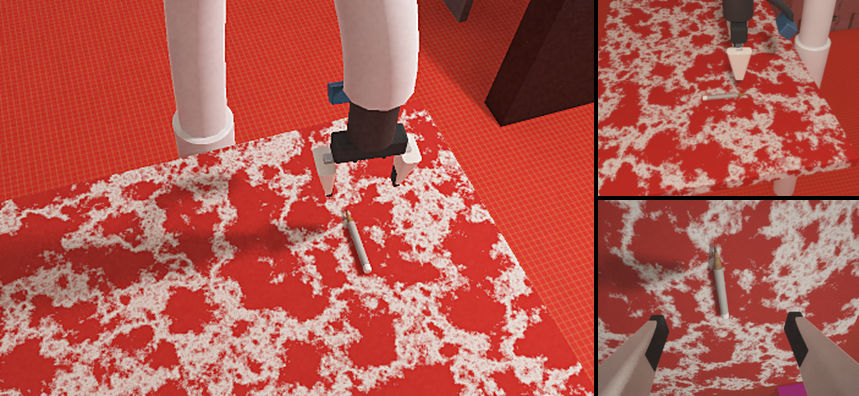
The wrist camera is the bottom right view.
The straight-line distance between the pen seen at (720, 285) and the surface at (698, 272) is 3 centimetres.
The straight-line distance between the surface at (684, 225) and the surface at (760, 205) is 7 centimetres.
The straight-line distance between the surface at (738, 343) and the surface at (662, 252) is 18 centimetres.
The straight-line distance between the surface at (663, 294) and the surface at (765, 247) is 13 centimetres.
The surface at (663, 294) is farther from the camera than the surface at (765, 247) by 3 centimetres.
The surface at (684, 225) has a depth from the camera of 15 centimetres.
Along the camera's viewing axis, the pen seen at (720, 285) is 18 centimetres out.
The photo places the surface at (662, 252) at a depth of 16 centimetres.
